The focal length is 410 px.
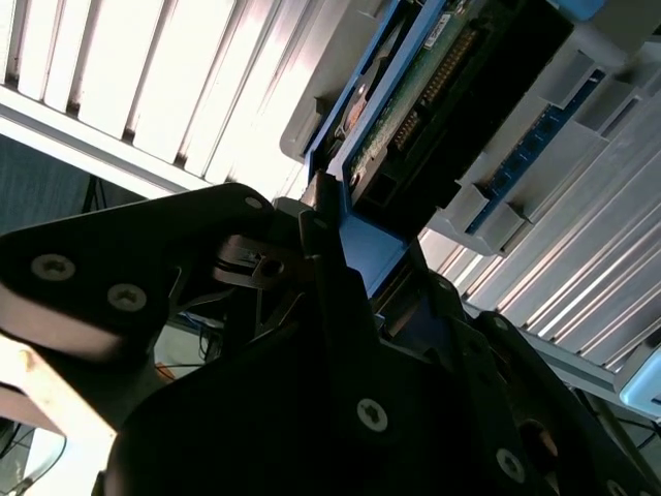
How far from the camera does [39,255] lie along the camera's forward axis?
0.224 feet

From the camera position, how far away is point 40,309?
62mm

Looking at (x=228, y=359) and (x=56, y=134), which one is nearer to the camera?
(x=228, y=359)

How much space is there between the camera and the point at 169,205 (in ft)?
0.311

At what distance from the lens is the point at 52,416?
0.222 feet

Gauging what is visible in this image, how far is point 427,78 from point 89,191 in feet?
3.548

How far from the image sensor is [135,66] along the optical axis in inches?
10.54

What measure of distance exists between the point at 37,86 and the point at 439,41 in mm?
280

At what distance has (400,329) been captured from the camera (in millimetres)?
122

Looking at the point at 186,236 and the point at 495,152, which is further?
the point at 495,152

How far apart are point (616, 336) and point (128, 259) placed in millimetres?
483

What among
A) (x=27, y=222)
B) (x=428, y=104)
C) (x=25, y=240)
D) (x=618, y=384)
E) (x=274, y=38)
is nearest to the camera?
(x=25, y=240)

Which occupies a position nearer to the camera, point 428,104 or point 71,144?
point 428,104

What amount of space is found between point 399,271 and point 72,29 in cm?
26.4

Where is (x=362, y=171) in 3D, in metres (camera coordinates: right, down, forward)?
(0.011, -0.025, 0.134)

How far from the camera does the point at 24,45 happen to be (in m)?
0.260

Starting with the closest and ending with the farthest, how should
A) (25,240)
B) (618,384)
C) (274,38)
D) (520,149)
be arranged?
1. (25,240)
2. (274,38)
3. (520,149)
4. (618,384)

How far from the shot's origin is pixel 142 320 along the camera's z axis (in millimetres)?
66

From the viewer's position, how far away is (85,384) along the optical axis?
63 millimetres

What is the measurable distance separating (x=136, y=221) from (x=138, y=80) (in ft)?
0.762

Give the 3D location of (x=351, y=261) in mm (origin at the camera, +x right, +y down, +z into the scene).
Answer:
(7, 5, 131)

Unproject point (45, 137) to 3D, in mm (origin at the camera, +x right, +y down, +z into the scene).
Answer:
(-202, -77, 288)

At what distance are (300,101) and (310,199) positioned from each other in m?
0.163
